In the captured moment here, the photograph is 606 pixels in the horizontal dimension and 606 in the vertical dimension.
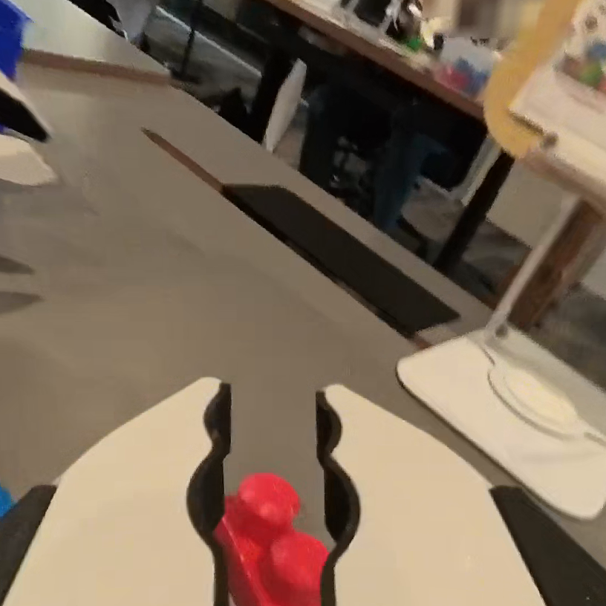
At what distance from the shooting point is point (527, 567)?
0.245ft

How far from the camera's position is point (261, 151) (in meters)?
0.80

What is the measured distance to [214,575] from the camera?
0.235 feet

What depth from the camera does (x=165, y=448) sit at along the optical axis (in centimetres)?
9.8

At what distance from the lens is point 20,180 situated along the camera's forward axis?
0.26m

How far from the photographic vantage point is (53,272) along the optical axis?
38.3 centimetres

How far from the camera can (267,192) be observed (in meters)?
0.67
